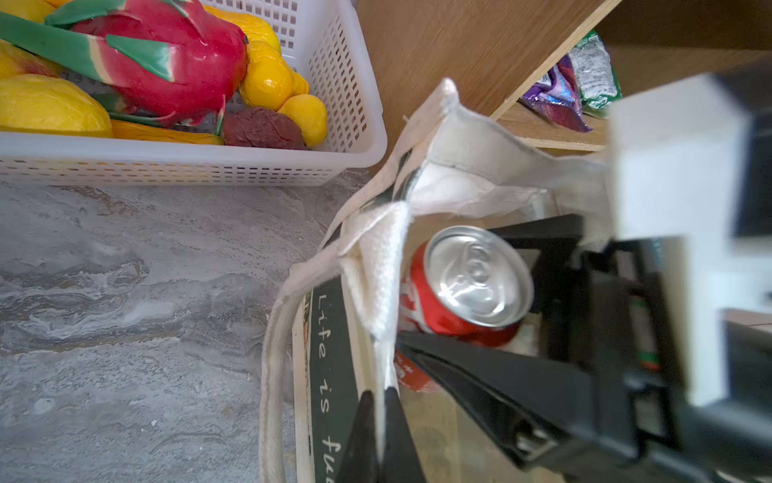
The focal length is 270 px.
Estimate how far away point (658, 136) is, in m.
0.07
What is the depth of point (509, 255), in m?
0.14
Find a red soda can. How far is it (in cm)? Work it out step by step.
Pixel: (467, 282)
Edges: (407, 273), (533, 296)
Size in pixels = sqrt((533 - 407)^2 + (296 - 273)^2) = 128 px
Real size ≈ 6.3 cm
Distance from the camera = focal length * real size / size in pixels = 270 * 6.3 / 128 = 13.3 cm
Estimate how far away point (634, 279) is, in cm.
12.3
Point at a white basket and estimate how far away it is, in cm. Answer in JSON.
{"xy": [317, 29], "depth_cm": 35.6}
